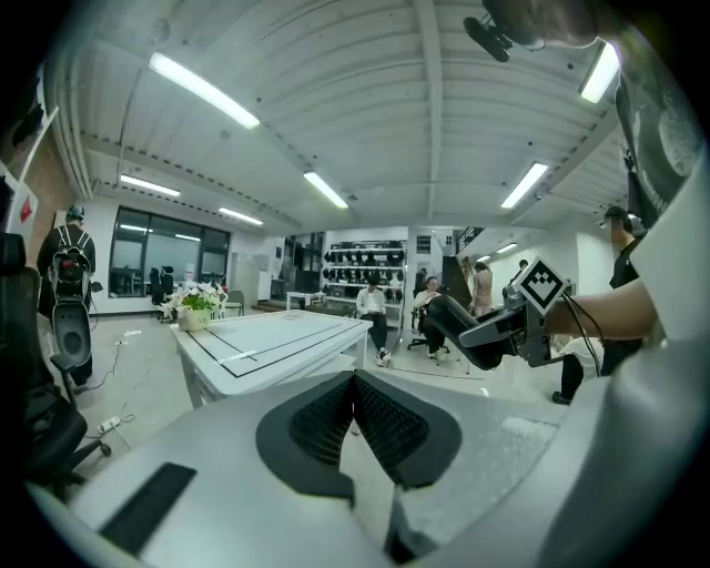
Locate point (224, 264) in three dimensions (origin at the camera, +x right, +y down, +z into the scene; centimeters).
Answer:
(-418.6, -66.1, 459.0)

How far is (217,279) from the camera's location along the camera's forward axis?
4443 mm

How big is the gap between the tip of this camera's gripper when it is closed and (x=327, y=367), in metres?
0.812

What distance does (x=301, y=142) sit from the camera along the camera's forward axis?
70.57 inches

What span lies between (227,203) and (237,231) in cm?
147.9

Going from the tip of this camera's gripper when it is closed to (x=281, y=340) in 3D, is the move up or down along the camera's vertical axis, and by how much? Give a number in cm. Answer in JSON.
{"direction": "down", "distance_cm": 14.7}

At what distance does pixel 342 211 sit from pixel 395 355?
3489 mm

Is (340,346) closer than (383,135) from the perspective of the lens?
Yes

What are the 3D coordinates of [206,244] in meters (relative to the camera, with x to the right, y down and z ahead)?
(-4.422, -1.214, 3.986)

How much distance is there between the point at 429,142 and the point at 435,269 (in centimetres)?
391.2

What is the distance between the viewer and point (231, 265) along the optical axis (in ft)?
15.226

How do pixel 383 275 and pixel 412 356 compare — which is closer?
pixel 412 356

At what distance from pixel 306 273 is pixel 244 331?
294.5 centimetres

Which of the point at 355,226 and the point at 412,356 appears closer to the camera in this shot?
the point at 412,356

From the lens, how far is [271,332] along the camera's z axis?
2.087ft

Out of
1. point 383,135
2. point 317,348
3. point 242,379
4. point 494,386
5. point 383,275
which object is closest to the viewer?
point 242,379

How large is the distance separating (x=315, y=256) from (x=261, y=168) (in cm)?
308.2

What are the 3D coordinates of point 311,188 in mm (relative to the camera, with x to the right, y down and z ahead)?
(-856, -1923, 2985)

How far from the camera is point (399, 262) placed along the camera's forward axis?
139.58 inches

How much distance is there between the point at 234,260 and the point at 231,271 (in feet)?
1.297

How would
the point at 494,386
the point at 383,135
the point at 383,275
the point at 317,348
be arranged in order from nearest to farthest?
the point at 317,348
the point at 494,386
the point at 383,135
the point at 383,275

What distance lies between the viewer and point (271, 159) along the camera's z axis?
206.8 cm

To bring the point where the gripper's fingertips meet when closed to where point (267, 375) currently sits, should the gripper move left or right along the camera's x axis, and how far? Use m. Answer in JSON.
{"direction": "left", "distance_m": 0.200}

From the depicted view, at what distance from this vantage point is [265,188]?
290.9 centimetres

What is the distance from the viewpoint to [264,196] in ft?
10.770

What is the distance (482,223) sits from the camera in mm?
3333

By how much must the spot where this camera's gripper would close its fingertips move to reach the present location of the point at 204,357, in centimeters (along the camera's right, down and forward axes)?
(-39.7, 13.6, 21.8)
